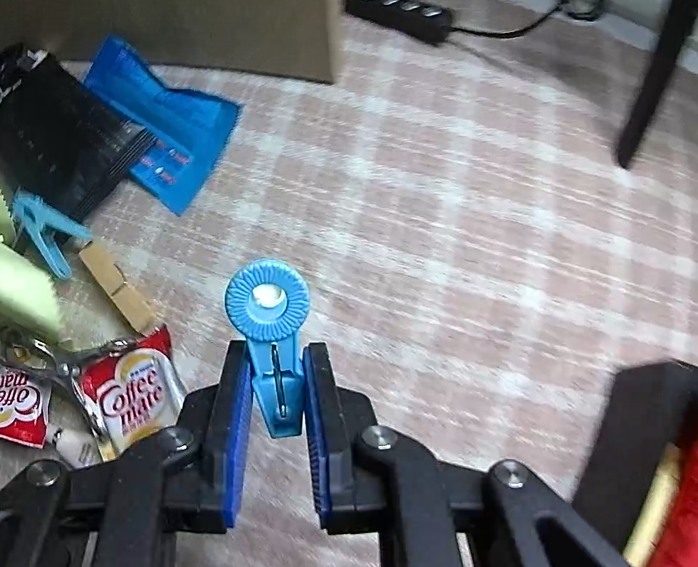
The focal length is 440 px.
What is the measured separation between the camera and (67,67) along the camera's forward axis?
0.790 ft

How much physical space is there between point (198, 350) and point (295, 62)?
0.518 ft

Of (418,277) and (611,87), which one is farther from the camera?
(611,87)

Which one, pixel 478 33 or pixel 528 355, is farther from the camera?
pixel 478 33

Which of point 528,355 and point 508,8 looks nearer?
point 528,355

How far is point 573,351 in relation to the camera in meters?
0.183

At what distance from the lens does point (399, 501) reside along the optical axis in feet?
0.219

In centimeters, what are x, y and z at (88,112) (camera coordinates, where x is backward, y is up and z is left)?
(-20.4, 9.7, 14.7)

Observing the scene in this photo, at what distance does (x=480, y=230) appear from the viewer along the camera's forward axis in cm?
19.9

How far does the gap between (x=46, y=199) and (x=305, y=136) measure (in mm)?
149

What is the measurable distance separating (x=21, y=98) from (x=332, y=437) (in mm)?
288

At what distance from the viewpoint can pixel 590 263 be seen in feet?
0.631

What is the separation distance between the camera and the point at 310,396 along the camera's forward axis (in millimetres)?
101

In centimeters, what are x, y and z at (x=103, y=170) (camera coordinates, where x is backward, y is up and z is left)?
(-20.1, 5.9, 13.0)

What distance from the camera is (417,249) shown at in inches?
7.82

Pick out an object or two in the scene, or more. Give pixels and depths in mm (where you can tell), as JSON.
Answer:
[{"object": "blue packet", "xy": [168, 122], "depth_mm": 208}, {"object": "blue clothespin", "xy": [35, 215], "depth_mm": 179}, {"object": "dark container", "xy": [653, 407]}, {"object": "wooden clothespin", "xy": [117, 288], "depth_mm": 188}, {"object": "blue clip", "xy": [272, 335], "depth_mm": 107}, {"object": "metal clip", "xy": [40, 356], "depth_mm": 179}]

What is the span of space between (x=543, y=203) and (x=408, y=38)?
4.88 inches

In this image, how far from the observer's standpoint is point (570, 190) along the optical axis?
0.662 feet
